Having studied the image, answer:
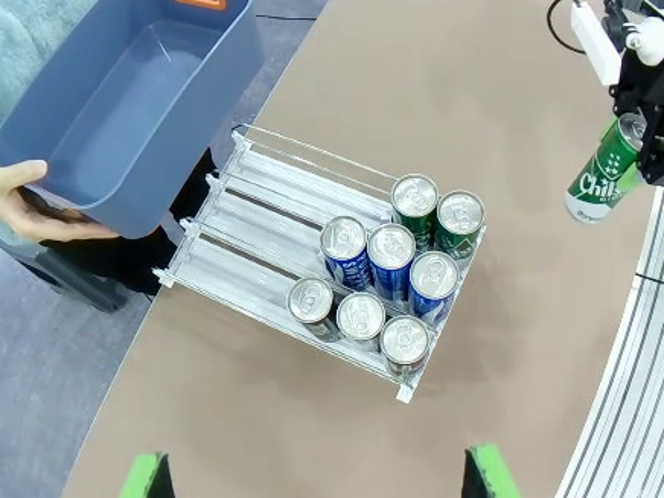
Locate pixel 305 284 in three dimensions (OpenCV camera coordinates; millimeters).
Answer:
(-29, 38, 593)

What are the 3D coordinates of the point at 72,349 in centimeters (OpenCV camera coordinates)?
(-87.0, 32.7, 167.4)

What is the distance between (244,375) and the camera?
2.275 ft

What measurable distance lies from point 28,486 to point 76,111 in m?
1.511

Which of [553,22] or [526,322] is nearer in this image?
[526,322]

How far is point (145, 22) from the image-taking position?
0.629m

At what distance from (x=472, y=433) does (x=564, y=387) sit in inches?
5.18

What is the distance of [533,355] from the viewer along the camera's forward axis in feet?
2.146

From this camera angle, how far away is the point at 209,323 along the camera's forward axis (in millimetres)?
722

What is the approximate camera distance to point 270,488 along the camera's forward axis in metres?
0.641

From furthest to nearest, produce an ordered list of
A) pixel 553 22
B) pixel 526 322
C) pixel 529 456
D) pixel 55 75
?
pixel 553 22 → pixel 526 322 → pixel 529 456 → pixel 55 75

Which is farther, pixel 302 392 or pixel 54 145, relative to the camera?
pixel 302 392

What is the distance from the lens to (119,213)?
0.481 metres

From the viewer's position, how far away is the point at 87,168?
57.4 cm

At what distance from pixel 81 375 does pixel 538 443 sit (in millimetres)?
1499

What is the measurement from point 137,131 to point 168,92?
62 millimetres

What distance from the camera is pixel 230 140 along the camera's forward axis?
1903 mm

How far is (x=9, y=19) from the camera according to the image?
516 mm

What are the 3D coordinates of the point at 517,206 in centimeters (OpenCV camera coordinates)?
(25.3, -6.1, 72.3)

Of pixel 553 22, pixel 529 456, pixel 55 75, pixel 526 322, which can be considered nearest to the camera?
pixel 55 75

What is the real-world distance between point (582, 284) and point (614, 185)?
0.725 feet

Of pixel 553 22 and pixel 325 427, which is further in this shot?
pixel 553 22

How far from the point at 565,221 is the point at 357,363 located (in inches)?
13.53
